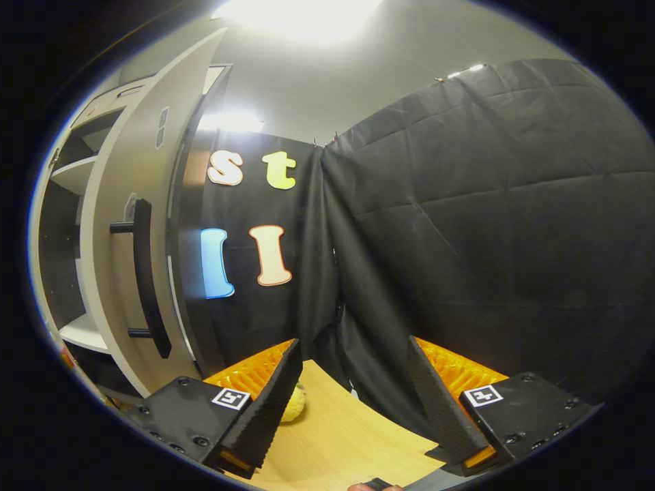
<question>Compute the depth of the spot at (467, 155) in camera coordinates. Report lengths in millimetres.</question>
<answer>approximately 545 mm</answer>
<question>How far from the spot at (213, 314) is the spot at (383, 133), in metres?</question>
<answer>approximately 1.189 m</answer>
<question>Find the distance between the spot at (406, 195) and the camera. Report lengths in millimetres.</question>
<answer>approximately 776 mm</answer>
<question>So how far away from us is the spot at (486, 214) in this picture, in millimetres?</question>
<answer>approximately 514 mm</answer>
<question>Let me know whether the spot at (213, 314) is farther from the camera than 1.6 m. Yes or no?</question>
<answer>no</answer>
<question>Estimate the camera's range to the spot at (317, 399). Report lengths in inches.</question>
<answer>approximately 23.5 in</answer>
